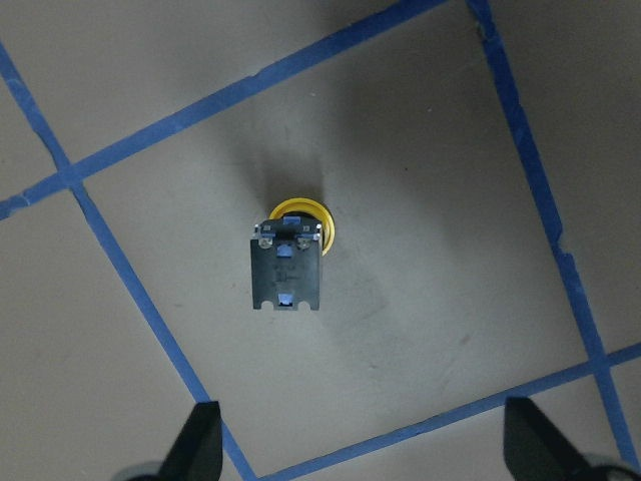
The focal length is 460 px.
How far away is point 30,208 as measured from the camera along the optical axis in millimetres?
263

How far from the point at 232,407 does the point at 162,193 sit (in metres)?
0.142

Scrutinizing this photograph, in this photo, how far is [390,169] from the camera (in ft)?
0.821

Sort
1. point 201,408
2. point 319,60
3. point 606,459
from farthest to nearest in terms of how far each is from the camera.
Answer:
point 606,459
point 319,60
point 201,408

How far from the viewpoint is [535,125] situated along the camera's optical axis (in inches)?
9.51

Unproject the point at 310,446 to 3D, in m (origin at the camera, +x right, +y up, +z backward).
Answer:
(-0.009, -0.135, -0.303)

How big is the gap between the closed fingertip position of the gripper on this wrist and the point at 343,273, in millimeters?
114

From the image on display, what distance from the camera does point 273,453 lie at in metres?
0.305

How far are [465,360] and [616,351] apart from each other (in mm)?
90

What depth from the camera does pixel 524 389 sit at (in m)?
0.286

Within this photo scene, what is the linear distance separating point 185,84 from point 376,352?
186 mm

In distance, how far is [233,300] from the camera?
0.274 m

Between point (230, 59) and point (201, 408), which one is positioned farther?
point (230, 59)

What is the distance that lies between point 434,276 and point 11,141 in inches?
9.69

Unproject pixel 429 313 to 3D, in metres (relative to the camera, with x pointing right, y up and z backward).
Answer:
(0.062, -0.043, -0.274)

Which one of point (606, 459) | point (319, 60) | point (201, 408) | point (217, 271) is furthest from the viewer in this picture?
point (606, 459)

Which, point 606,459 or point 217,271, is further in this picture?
point 606,459

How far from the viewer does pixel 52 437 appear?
307 millimetres

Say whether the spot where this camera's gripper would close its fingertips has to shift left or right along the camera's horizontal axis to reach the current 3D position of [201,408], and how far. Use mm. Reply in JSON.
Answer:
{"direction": "left", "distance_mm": 49}

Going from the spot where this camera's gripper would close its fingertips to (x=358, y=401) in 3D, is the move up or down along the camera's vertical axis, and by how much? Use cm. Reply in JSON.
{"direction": "down", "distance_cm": 4.3}

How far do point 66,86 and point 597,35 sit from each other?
0.272 meters

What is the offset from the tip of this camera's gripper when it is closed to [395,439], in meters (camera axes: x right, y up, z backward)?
(0.034, -0.071, -0.139)

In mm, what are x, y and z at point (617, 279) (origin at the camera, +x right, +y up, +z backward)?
(167, -22, -264)

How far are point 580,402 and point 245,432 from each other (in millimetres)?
212

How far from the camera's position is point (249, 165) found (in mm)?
252

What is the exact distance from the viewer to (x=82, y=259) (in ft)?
0.886
